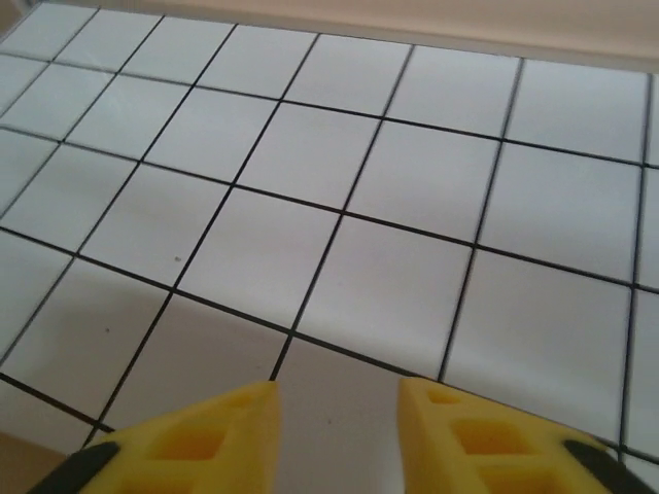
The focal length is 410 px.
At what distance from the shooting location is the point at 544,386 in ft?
0.783

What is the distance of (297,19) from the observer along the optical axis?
43.7 centimetres

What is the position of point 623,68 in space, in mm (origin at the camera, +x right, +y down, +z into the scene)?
(248, -154, 340)

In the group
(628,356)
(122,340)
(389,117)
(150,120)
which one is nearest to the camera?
(628,356)

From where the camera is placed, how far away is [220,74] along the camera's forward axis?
41.1 cm

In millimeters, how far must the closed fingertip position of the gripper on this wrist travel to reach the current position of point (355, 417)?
167

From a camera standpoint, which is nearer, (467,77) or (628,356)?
(628,356)

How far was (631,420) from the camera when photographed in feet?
0.736

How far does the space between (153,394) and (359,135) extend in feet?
0.833

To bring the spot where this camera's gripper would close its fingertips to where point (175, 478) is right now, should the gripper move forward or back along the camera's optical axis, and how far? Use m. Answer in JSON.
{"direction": "back", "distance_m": 0.036}

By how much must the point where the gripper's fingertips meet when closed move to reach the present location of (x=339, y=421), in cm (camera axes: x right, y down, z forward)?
(0.4, 6.9, 15.3)

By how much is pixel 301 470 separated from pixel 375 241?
0.158 meters

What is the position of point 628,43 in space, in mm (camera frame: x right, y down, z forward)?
(257, -178, 346)

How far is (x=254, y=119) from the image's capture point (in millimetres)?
374

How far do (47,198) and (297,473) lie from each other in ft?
1.068

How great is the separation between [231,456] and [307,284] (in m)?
0.231

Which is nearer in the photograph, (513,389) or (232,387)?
(513,389)

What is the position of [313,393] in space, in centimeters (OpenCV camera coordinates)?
(-1.0, 9.0, 25.6)

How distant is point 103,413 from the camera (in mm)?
270

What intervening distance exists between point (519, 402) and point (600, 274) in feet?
0.337

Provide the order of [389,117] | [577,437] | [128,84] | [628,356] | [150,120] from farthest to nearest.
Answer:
1. [128,84]
2. [150,120]
3. [389,117]
4. [628,356]
5. [577,437]

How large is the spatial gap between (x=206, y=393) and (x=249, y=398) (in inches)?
8.17

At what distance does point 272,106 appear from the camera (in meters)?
0.379

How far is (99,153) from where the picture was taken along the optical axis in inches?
15.12

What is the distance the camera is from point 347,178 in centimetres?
32.9

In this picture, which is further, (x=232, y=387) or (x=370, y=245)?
(x=370, y=245)

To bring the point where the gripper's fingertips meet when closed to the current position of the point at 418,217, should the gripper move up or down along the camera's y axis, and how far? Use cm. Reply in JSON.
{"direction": "up", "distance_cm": 5.9}
